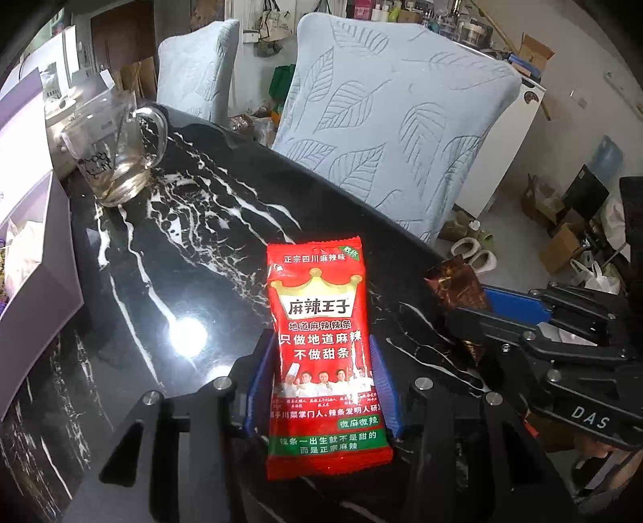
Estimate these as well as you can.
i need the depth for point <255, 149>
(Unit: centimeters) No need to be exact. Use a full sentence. Along the camera's viewing axis, point <255, 149> is 26 cm out.
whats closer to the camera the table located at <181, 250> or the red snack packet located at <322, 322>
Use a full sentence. Of the table located at <181, 250> and the red snack packet located at <322, 322>, the lower depth value goes to the red snack packet.
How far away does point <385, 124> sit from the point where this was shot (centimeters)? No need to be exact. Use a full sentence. Point <385, 124> has a depth from the camera of 36 cm.
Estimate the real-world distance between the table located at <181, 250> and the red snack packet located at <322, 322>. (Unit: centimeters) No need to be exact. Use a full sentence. Going straight from the table located at <181, 250> to the red snack packet located at <322, 322> covers 12 cm.
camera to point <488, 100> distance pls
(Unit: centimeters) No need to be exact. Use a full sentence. As far as I can tell, point <488, 100> is 24 cm from the camera.
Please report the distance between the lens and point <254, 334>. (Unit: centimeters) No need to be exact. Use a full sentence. Looking through the camera, point <254, 334> is about 14 cm away.
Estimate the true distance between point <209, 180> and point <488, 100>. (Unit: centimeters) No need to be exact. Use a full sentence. As the crow flies, point <209, 180> to point <488, 100> is 41 cm.
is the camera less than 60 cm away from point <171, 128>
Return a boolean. True
